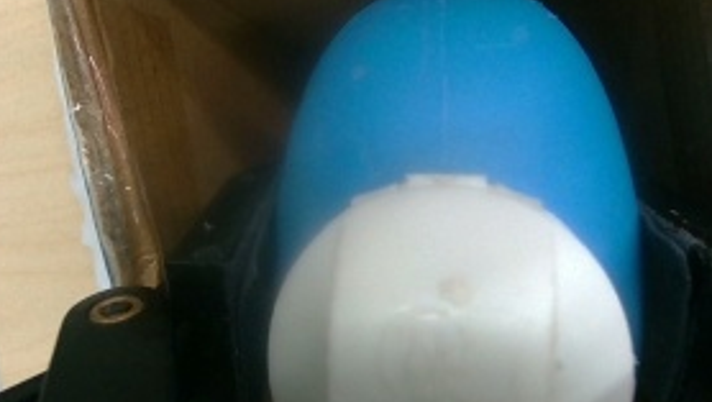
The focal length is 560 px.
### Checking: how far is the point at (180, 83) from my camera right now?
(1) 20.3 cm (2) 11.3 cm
2

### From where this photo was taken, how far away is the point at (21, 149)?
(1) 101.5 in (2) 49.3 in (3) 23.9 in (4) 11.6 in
4

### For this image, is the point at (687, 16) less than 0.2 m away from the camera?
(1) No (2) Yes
2

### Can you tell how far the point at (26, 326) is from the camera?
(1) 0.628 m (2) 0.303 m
2

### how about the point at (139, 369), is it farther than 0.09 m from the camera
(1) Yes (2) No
2

